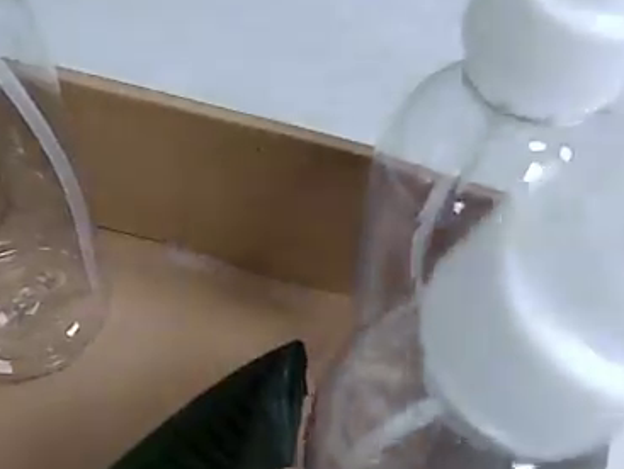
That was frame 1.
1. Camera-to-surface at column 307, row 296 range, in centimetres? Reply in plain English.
Looks like 21.5 cm.
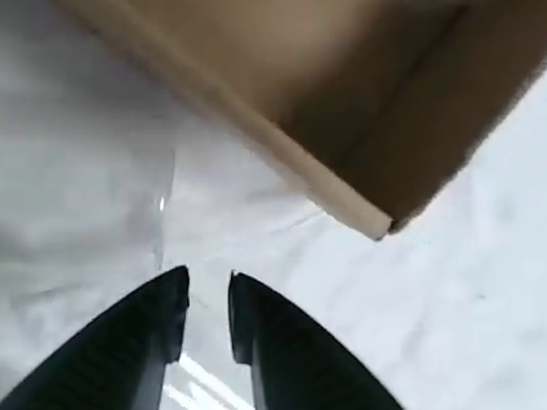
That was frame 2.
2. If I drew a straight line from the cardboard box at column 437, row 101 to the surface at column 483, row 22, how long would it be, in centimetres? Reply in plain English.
Roughly 3.1 cm.
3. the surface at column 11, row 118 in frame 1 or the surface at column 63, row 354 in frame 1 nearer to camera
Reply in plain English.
It looks like the surface at column 11, row 118 in frame 1 is nearer.
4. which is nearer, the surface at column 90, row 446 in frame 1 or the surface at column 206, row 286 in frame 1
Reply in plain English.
Looks like the surface at column 90, row 446 in frame 1.
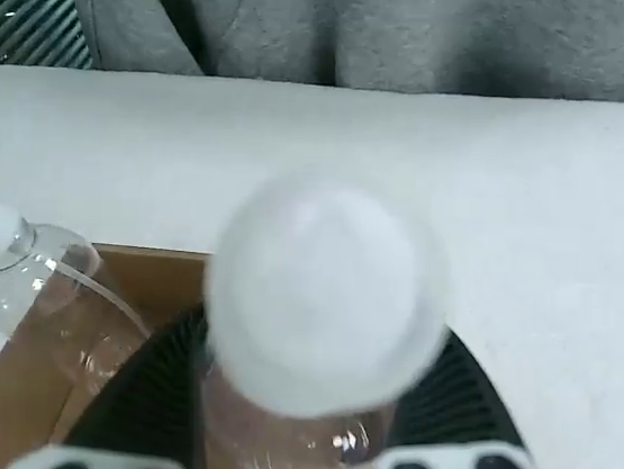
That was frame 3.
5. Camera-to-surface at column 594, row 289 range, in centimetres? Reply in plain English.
25.4 cm.
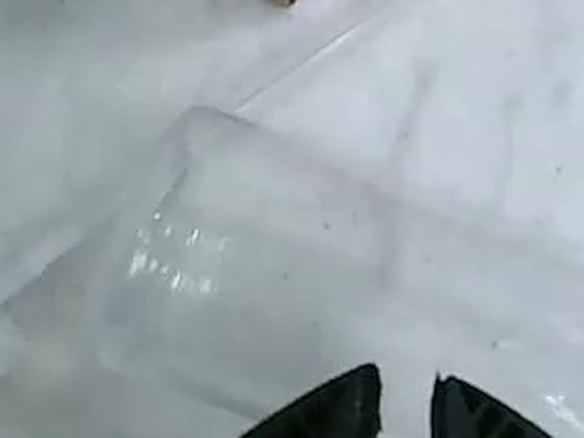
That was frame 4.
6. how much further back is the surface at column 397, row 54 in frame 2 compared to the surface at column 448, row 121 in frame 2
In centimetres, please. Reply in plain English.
The surface at column 397, row 54 in frame 2 is 2.9 cm farther back.
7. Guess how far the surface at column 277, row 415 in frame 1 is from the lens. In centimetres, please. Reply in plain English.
Around 11.9 cm.
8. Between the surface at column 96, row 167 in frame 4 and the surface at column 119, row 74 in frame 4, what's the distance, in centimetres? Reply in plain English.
Best guess: 1.9 cm.
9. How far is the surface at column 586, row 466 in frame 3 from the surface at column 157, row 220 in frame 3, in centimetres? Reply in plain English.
The distance is about 25.2 cm.
